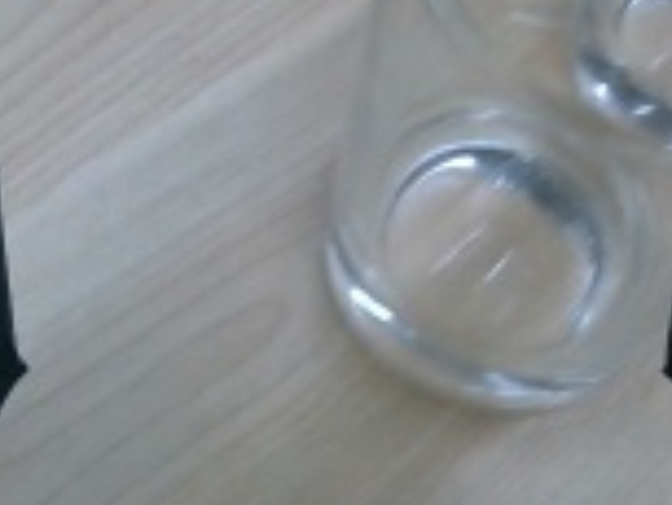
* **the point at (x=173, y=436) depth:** 17.0 centimetres
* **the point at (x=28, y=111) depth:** 19.7 centimetres
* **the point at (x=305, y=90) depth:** 21.3 centimetres
